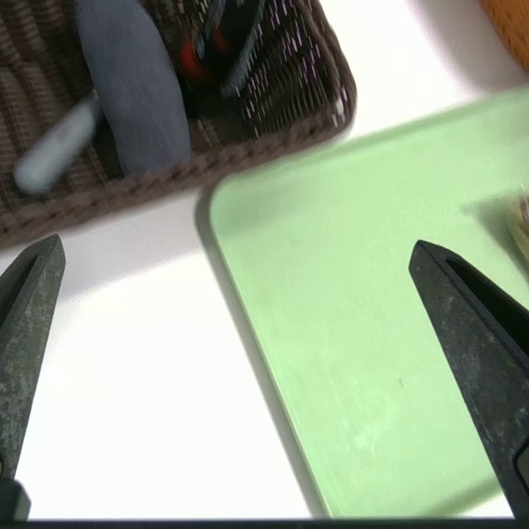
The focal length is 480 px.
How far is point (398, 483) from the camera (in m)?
0.31
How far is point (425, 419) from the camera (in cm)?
32.5
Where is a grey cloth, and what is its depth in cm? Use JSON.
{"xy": [123, 45], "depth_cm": 29.3}
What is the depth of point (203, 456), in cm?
30.5
